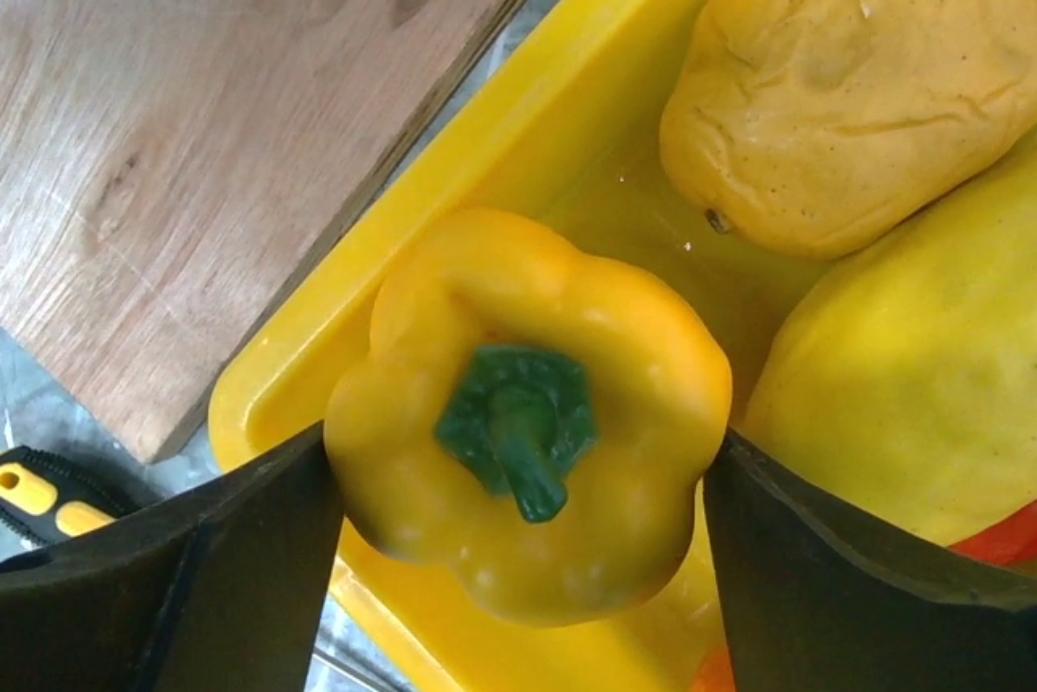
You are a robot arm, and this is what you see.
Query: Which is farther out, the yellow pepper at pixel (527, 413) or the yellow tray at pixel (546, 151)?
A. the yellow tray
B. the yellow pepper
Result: A.
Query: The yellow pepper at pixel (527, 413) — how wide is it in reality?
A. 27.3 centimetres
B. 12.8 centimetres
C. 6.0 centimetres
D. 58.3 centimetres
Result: C.
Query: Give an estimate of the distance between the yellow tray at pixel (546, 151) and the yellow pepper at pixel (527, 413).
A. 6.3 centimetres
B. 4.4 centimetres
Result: A.
